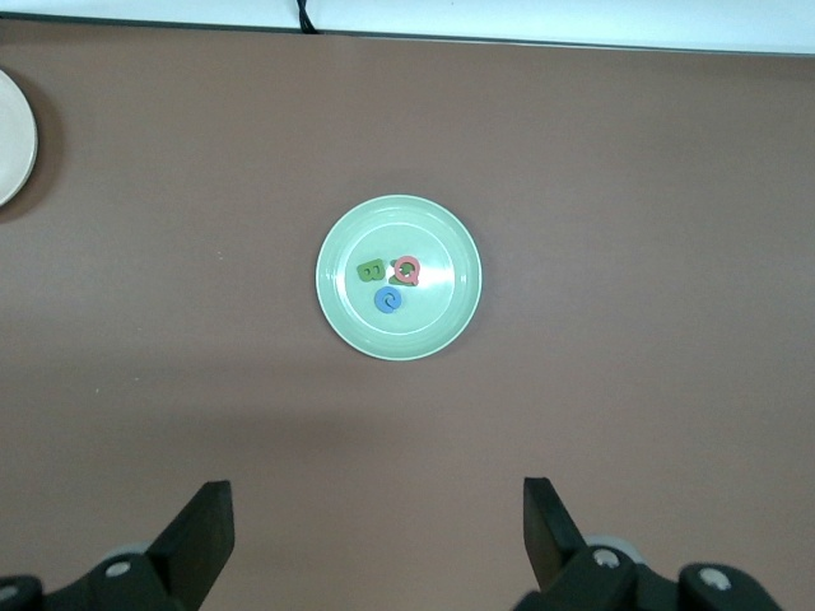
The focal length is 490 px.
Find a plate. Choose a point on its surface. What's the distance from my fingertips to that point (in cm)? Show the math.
Where the fingertips would meet: pixel (378, 486), depth ~ 16.4 cm
Plate: pixel (397, 261), depth ~ 60.8 cm
Ahead = object depth - fingertip depth = 60.8 - 16.4 = 44.4 cm
Right of the fingertips ~ -0.5 cm
Down from the fingertips ~ -11.6 cm
Straight-line distance = sqrt(ahead**2 + right**2 + down**2) = sqrt(44.4**2 + (-0.5)**2 + (-11.6)**2) = 45.9 cm
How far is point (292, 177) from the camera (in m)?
0.612
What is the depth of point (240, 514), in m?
0.608
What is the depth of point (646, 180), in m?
0.622
